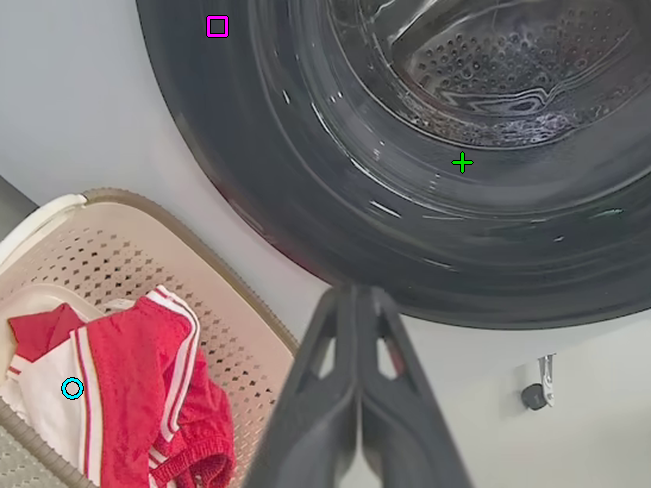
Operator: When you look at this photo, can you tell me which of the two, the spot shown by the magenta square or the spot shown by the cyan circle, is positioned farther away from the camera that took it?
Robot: the spot shown by the cyan circle
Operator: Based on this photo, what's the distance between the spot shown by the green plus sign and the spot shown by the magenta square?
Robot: 20.1 centimetres
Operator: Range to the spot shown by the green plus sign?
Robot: 43.5 centimetres
